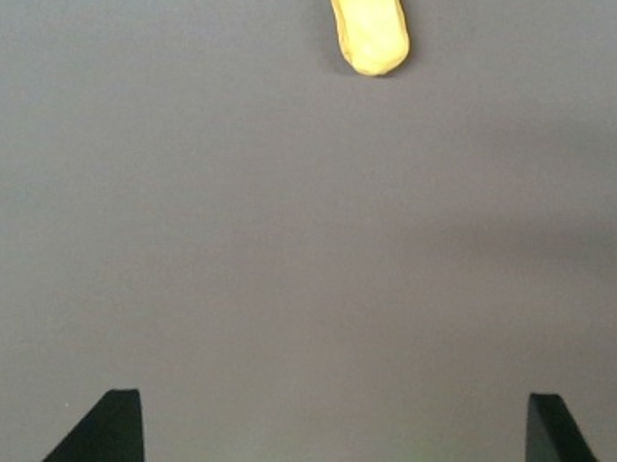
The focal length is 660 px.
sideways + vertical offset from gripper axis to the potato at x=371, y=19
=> Shift 0.2 in right and 6.5 in up.
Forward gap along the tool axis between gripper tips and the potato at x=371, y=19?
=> I'd say 14.8 in.
